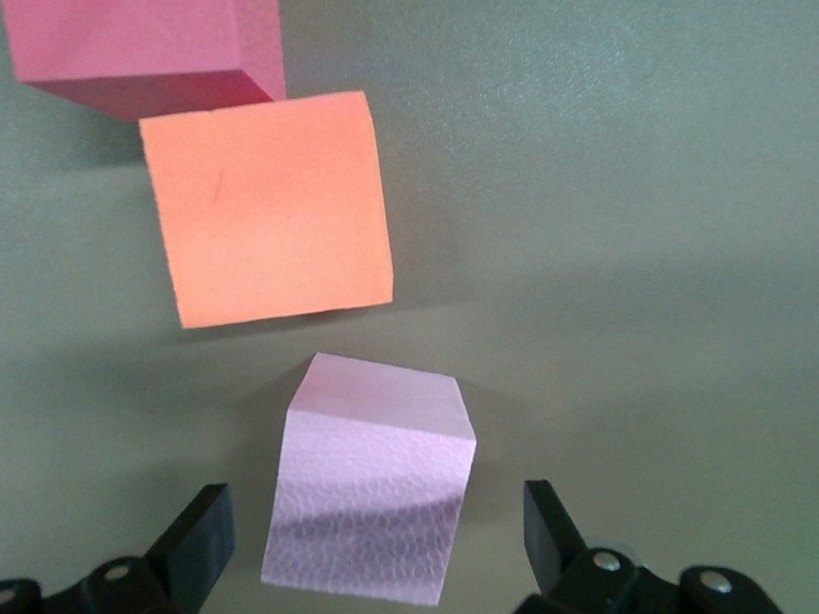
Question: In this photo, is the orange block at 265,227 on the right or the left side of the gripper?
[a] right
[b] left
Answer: b

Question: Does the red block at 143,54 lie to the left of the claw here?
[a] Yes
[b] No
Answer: a

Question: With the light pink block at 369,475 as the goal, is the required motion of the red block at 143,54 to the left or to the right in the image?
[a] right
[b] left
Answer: a

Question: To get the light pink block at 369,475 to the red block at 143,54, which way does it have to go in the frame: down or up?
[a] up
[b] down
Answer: a

